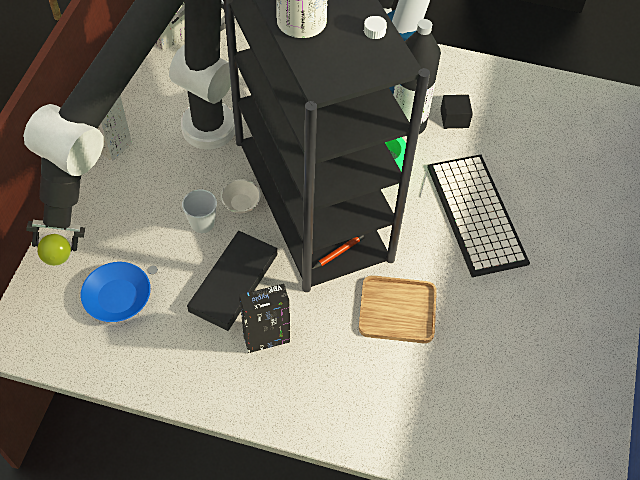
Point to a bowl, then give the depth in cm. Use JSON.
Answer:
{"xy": [240, 196], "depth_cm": 192.6}

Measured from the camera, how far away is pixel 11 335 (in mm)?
1733

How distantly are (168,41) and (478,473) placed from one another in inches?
49.89

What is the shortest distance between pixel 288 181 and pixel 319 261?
7.18 inches

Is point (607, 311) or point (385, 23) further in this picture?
point (607, 311)

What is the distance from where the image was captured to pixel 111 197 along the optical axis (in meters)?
1.921

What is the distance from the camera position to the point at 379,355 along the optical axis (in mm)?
1730

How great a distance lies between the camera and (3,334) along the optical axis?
173.4 centimetres

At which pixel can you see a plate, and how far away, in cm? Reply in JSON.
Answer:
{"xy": [115, 291], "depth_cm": 178.9}

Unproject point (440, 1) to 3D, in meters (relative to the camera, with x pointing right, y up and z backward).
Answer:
(0.461, 0.912, -3.313)

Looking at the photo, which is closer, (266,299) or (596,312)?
(266,299)

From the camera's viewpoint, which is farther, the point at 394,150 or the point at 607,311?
the point at 394,150

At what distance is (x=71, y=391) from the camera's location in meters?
1.674

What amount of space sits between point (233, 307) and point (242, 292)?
3.8cm

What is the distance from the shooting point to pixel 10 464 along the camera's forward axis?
7.487ft

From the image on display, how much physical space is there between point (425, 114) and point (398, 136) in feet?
1.717

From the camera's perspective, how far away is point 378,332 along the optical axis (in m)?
1.754

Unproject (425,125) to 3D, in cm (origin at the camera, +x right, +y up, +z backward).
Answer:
(24.8, 26.9, -203.4)

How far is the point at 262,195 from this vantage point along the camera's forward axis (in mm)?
1934
